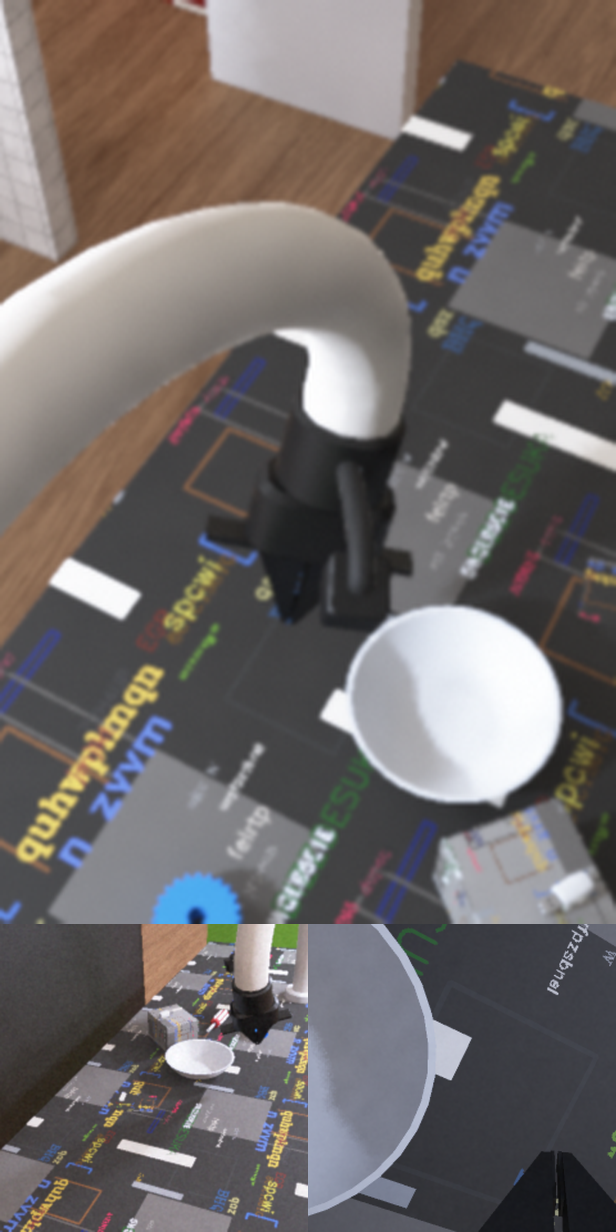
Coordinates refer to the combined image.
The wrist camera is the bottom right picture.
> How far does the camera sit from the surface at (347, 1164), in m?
0.187 m
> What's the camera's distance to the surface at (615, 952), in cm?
19.4 cm
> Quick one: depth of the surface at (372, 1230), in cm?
22.0 cm
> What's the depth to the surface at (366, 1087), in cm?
19.5 cm
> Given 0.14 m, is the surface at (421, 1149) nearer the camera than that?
No
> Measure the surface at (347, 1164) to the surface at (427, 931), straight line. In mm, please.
107 mm
